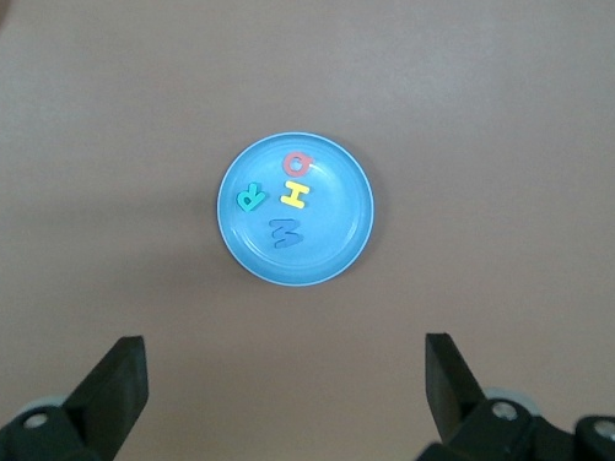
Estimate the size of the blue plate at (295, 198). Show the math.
Actual size ≈ 19.6 cm
Opposite edges: (217, 209), (372, 209)
Size in pixels = 372 - 217 = 155 px
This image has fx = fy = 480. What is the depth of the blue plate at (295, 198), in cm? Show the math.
Depth = focal length × actual size / size in pixels = 480 × 19.6 / 155 = 60.7 cm
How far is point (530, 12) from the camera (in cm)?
58.9
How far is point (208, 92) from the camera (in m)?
0.612
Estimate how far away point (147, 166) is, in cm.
62.3
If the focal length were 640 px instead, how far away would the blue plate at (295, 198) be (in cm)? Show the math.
Depth = focal length × actual size / size in pixels = 640 × 19.6 / 155 = 80.9 cm
